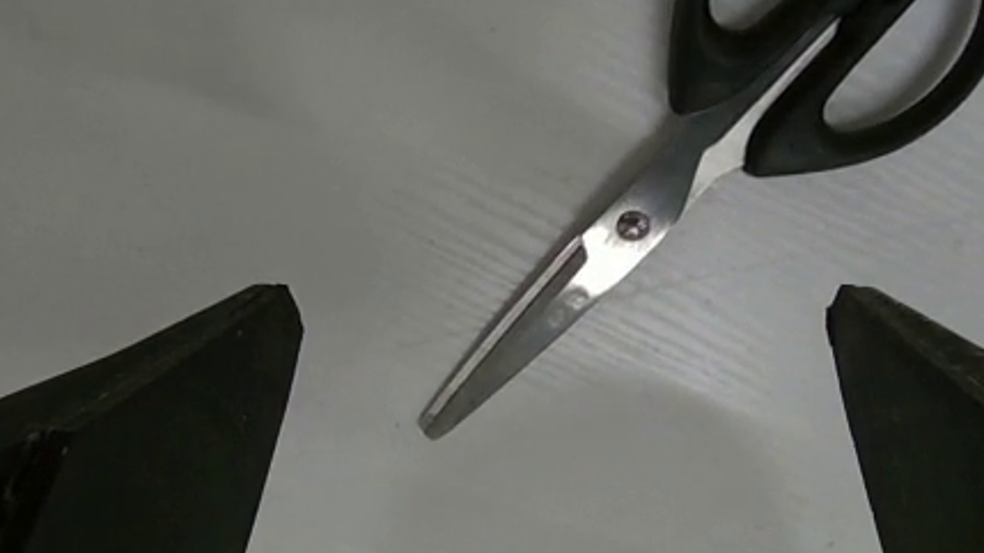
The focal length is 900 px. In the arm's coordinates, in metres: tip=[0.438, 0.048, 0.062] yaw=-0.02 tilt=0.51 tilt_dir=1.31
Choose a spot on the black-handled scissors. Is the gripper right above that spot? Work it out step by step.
Black-handled scissors: pixel (753, 88)
Spot straight below the gripper: (542, 202)
Gap right in the picture ≈ 0.043 m
Gap up in the picture ≈ 0.025 m
Picture right, in the arm's axes = (cos(yaw), sin(yaw)) = (cos(-0.02), sin(-0.02)) = (1.000, -0.020)
Picture up, in the arm's axes = (-sin(yaw), cos(yaw)) = (0.020, 1.000)
Move = gap right × picture right + gap up × picture up = 0.043 × (1.000, -0.020) + 0.025 × (0.020, 1.000) = (0.043, 0.024) m
Target = tip + move = (0.438, 0.048) + (0.043, 0.024) = (0.481, 0.072) m
Length of the move = √(0.043² + 0.024²) = 0.049 m
Lined up (within 0.02 m)? 0.049 ≥ 0.02, so no
